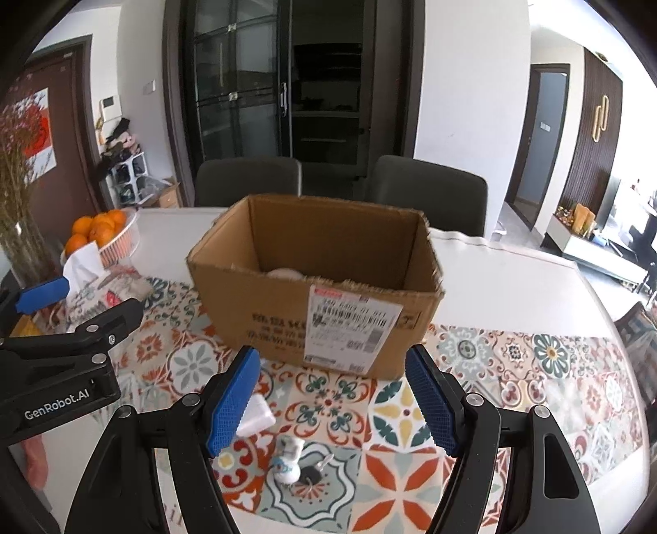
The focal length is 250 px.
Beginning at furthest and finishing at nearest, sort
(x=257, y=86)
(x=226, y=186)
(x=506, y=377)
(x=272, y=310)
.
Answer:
(x=257, y=86), (x=226, y=186), (x=506, y=377), (x=272, y=310)

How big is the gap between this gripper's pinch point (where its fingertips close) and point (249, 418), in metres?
0.147

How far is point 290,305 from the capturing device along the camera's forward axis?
0.218 meters

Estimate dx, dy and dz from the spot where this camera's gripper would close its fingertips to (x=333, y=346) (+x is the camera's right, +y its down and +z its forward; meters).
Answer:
(0.000, 0.028, 0.122)

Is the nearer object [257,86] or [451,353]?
[451,353]

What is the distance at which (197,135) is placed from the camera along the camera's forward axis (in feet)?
4.404

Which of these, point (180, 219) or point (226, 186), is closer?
point (180, 219)

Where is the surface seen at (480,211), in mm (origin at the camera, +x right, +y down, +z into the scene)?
(448, -216, 652)

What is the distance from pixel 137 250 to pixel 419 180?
801 millimetres

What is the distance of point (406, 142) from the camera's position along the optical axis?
1.132 m

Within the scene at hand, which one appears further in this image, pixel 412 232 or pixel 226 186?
pixel 226 186

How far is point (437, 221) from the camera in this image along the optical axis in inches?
27.50

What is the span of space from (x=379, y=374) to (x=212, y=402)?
0.234m

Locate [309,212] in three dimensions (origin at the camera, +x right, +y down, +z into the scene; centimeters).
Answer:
(-2.9, -9.0, 31.5)

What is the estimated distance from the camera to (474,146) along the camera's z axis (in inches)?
41.75

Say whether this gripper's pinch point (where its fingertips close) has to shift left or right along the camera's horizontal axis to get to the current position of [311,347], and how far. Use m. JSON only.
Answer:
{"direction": "left", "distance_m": 0.022}

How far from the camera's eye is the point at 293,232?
1.118 ft

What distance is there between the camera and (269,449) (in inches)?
8.74

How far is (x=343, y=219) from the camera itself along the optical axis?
0.314m

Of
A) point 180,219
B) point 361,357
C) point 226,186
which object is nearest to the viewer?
point 361,357

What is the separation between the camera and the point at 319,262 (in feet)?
1.203

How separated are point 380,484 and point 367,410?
0.297 feet

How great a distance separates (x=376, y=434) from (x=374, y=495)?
0.072m

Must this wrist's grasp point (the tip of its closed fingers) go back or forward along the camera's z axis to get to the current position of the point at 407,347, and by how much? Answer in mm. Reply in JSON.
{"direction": "forward", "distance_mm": 101}

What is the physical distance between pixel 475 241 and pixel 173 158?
1.855 m

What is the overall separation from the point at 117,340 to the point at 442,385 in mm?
152

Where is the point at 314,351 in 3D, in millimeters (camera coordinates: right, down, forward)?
(-19, 73, 265)
